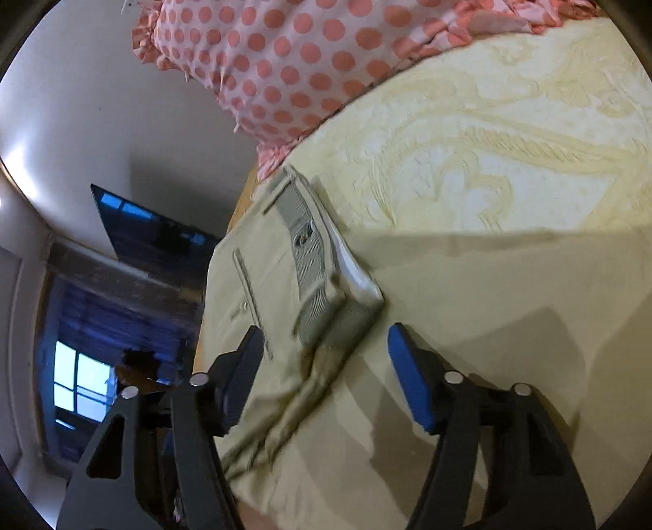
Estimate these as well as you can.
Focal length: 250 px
camera range to the spot at pixel (x=314, y=223)	185 mm
est. distance the spot at pixel (x=403, y=232) to the spot at pixel (x=263, y=256)	135 mm
nearer item, the spot at pixel (x=447, y=317) vs the spot at pixel (x=263, y=256)	the spot at pixel (x=447, y=317)
the spot at pixel (x=498, y=244) camera depth	90 mm
depth of the spot at pixel (x=151, y=299)	2788 mm
distance between the spot at pixel (x=397, y=61) and the spot at pixel (x=151, y=299)	3617 mm
range to the spot at pixel (x=397, y=61)	202 mm
